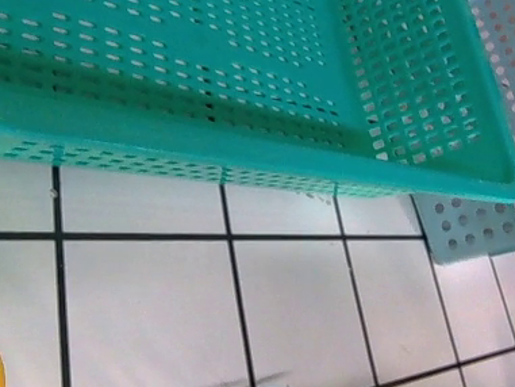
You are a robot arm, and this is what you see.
The teal basket @ (165, 145) is positioned to the gripper's left.
The teal basket @ (165, 145) lies ahead of the gripper tips, along the gripper axis, by 88 millimeters.
